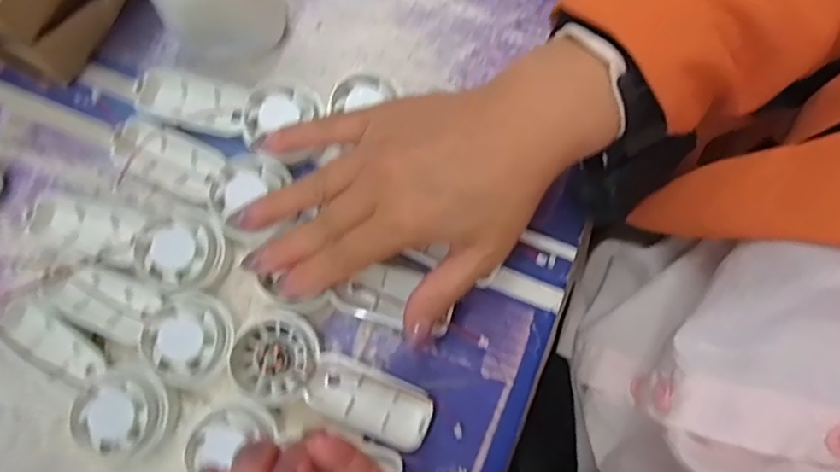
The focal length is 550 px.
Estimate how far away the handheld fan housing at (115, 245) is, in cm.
31.5
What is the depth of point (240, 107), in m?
0.320
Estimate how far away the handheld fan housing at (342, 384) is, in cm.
29.9
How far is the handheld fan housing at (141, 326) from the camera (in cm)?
30.0
